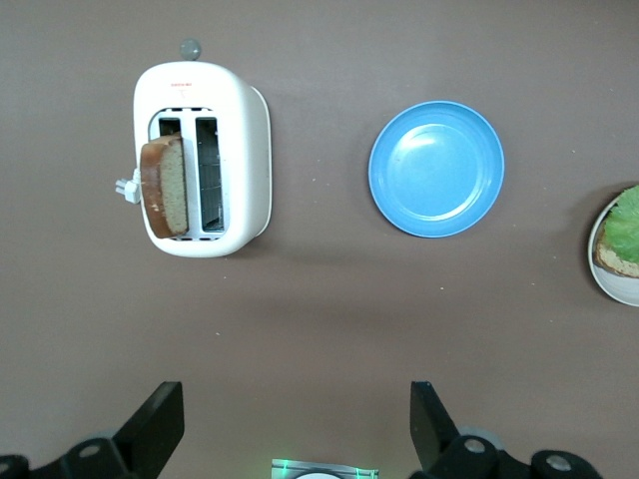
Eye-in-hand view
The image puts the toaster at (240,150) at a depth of 43.3 cm.
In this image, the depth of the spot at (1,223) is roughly 62.2 cm.
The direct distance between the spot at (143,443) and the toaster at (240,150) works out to 35.8 cm.
